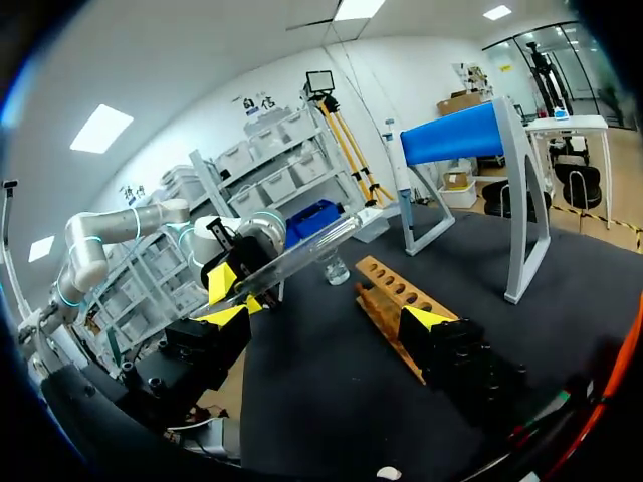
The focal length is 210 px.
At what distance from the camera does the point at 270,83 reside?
80.87 inches

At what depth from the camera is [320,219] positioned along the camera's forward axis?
1913 millimetres

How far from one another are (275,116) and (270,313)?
229.2cm

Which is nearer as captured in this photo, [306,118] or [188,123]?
[306,118]

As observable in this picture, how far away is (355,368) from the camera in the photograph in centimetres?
28.2

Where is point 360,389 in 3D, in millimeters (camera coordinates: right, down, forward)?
(49, 221, 241)

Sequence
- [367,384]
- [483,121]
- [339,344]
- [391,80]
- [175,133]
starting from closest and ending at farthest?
[483,121] → [367,384] → [339,344] → [175,133] → [391,80]

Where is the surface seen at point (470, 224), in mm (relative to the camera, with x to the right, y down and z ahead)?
(361, -25, 439)

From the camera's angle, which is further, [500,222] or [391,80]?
[391,80]

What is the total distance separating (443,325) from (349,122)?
8.830 feet

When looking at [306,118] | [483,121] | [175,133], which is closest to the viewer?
[483,121]

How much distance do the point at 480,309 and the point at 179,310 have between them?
266.1 centimetres

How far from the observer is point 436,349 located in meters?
0.075

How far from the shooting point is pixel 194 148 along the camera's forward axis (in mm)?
2023

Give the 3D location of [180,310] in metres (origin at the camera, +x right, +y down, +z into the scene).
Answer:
(-1.687, 0.885, 1.919)

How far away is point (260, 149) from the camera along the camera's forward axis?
1.773 metres

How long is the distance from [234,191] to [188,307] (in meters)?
1.389

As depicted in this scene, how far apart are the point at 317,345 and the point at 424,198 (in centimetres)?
278.4

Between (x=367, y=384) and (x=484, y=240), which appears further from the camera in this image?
(x=484, y=240)

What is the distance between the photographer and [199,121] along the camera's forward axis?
196.3cm

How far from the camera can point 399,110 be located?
2.472 m

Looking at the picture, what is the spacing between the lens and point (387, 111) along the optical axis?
8.014ft

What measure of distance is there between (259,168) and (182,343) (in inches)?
90.81
